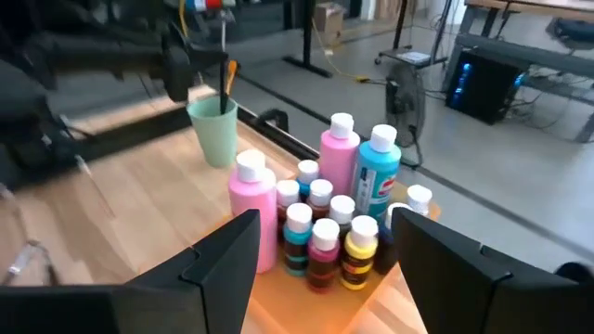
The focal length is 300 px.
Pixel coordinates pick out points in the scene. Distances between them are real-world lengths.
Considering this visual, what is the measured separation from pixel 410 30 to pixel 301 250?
477.5 cm

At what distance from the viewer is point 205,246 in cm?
7.4

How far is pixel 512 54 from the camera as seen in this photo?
2298 millimetres

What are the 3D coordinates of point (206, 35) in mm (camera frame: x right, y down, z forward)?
(-963, -1312, 2981)

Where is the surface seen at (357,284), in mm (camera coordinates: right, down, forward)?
(64, 138, 352)

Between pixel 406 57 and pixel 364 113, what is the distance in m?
1.28

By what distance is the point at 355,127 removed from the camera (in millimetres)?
2375

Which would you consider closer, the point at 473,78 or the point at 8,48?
the point at 8,48

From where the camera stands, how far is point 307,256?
34.9 cm

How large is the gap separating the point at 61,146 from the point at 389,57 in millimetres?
3736

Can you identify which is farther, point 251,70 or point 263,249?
point 251,70

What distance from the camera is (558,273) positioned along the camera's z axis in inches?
15.03

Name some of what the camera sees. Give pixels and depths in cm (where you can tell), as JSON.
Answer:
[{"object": "orange-handled brush", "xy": [231, 70]}, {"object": "mint-green cup", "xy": [213, 130], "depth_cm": 49.3}]

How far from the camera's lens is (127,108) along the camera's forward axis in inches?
27.82

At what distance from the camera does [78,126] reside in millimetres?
629

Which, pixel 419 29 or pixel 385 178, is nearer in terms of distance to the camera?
pixel 385 178

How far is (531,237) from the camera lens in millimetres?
1516

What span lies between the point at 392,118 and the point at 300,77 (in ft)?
4.74
